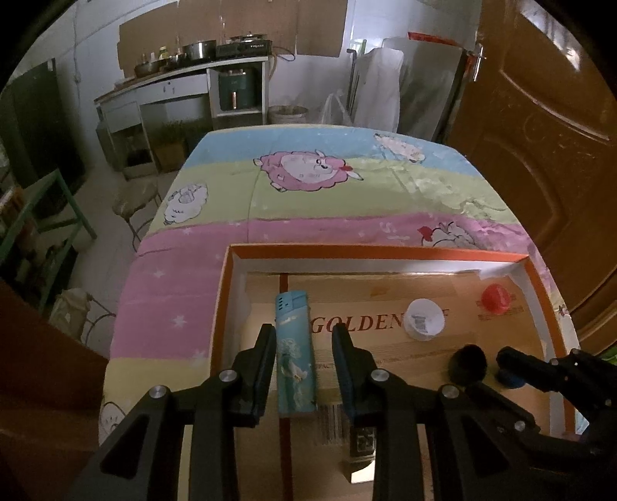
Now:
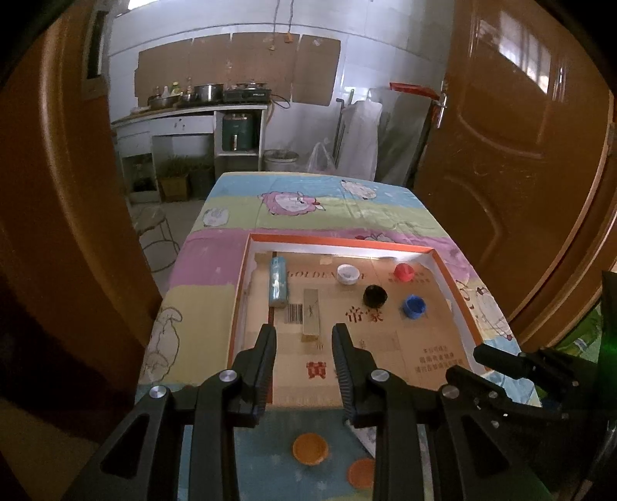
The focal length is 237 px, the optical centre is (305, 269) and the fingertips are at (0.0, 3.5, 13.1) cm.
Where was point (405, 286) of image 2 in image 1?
[498, 325]
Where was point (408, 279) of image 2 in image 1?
[503, 313]
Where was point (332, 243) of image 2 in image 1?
[389, 255]
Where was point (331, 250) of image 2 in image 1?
[389, 266]
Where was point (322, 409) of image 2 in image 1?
out of view
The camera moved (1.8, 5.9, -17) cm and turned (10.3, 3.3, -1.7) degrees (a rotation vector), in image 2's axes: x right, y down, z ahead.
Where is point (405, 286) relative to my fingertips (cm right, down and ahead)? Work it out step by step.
In image 1: (498, 325)
Lens distortion: too large to triangulate
Depth ≈ 32.4 cm
Right of the camera ≈ 14.6 cm
Down from the camera ≈ 2.5 cm
Offset = (right, down, depth) - fingertips = (14.6, 2.5, 32.4) - (0.0, 3.5, 13.1) = (14.6, -1.0, 19.3) cm
Would closing now pinch that exact spot? no
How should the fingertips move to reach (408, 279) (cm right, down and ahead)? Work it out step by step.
In image 1: (503, 313)
Lens distortion: too large to triangulate
Depth ≈ 33.2 cm
Right of the camera ≈ 15.4 cm
Down from the camera ≈ 1.5 cm
Offset = (right, down, depth) - fingertips = (15.4, 1.5, 33.2) - (0.0, 3.5, 13.1) = (15.4, -2.0, 20.1) cm
Would closing now pinch that exact spot? no
